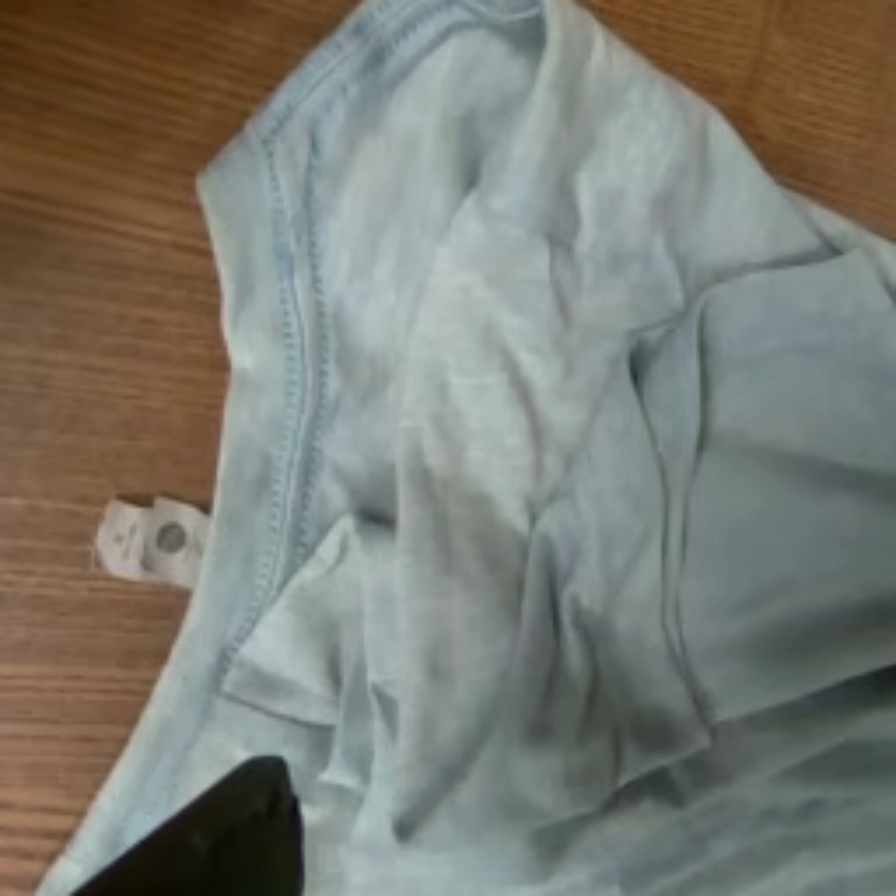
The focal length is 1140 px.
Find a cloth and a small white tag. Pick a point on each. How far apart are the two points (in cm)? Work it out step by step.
Cloth: pixel (726, 519), depth ≈ 28.0 cm
Small white tag: pixel (148, 547), depth ≈ 23.9 cm
Difference across the image ≈ 12.5 cm
Depth difference = 28.0 - 23.9 = 4.1 cm
Straight-line distance = sqrt(difference across the image^2 + depth difference^2) = sqrt(12.5^2 + 4.1^2) = 13.2 cm
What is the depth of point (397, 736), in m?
0.26
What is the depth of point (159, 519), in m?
0.24
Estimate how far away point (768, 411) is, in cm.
27.8
